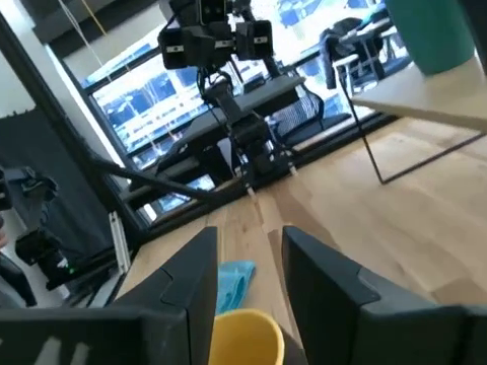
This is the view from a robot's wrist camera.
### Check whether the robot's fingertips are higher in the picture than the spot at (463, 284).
Yes.

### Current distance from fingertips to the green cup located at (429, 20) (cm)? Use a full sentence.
The gap between the jaw tips and the green cup located at (429, 20) is about 36.7 centimetres.

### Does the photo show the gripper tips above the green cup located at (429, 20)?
No.

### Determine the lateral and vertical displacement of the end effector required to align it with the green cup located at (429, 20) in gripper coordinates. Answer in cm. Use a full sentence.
The alignment correction needed for the green cup located at (429, 20) in the end effector's frame is 20.7 centimetres to the right and 9.5 centimetres up.

